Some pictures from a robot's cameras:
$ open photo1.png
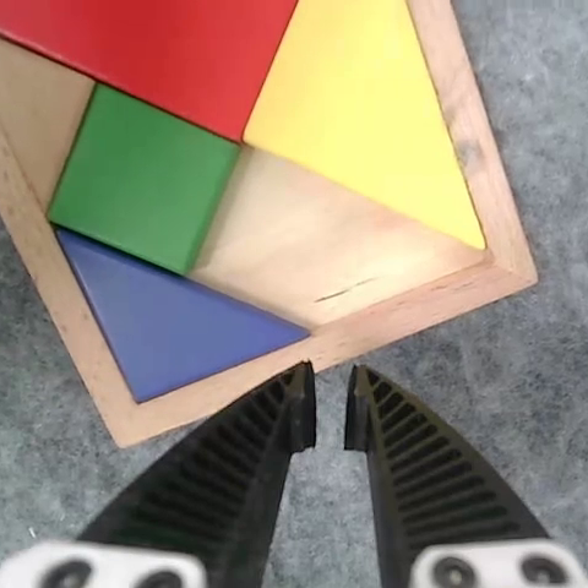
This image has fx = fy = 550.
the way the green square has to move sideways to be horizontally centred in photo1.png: right.
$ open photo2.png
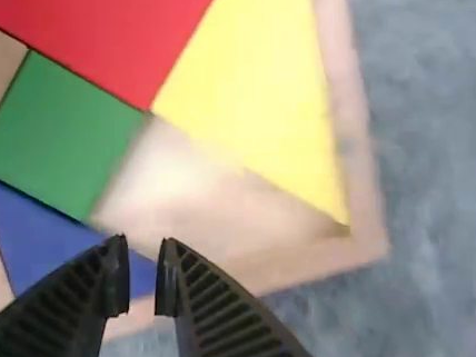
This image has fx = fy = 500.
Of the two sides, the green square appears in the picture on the left.
